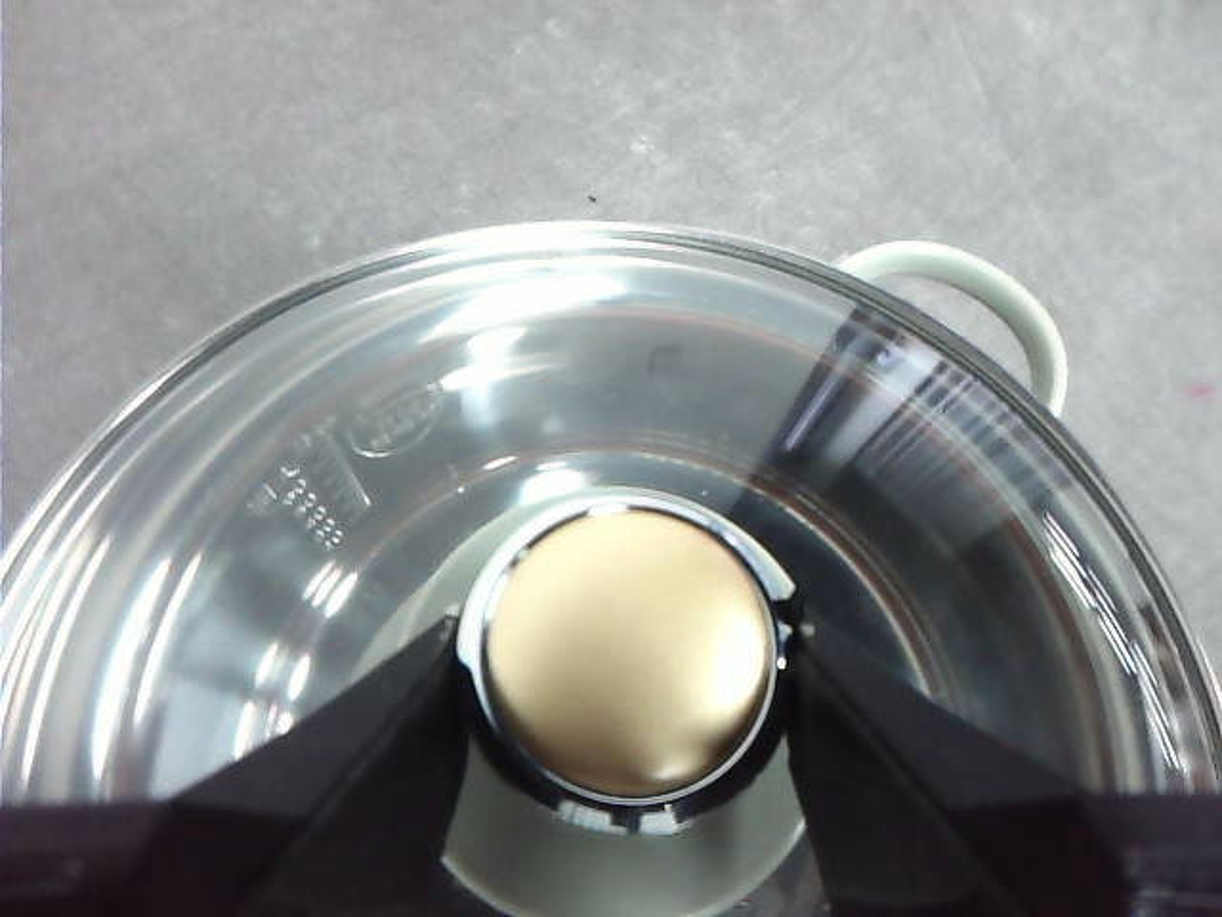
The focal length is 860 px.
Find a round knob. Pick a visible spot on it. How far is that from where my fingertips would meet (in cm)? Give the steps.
Where the fingertips would meet: pixel (624, 634), depth ≈ 13.3 cm
Round knob: pixel (631, 629), depth ≈ 10.6 cm
Ahead = object depth - fingertip depth = 10.6 - 13.3 = -2.7 cm
Right of the fingertips ≈ 0.1 cm
Down from the fingertips ≈ -0.6 cm
Straight-line distance = √(ahead² + right² + down²) = √((-2.7)² + 0.1² + (-0.6)²) = 2.8 cm
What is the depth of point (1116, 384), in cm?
37.3
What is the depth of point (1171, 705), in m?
0.172
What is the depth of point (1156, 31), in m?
0.464
